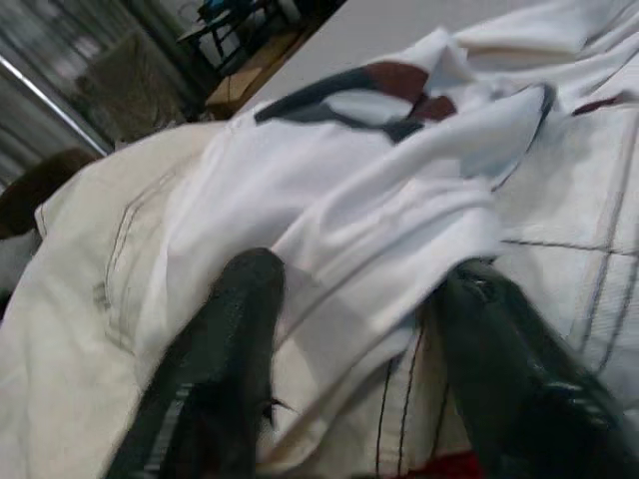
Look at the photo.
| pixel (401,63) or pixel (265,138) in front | pixel (265,138) |
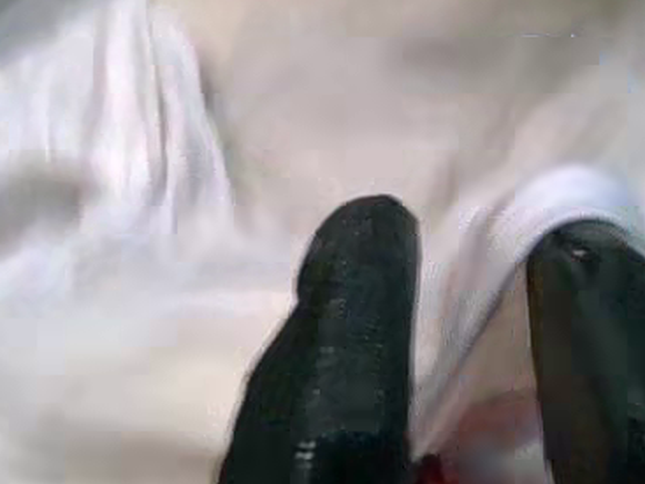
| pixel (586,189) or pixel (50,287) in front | pixel (586,189) |
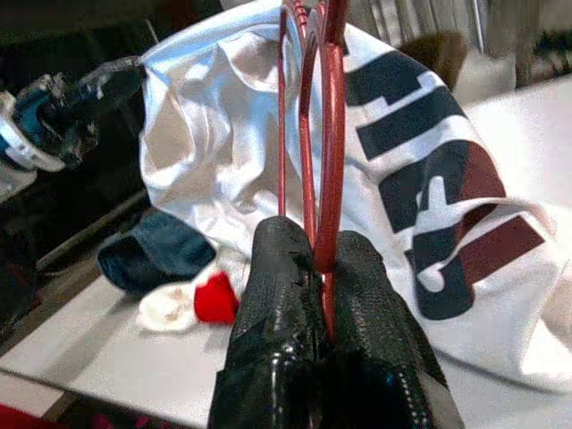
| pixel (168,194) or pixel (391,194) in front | pixel (391,194) |
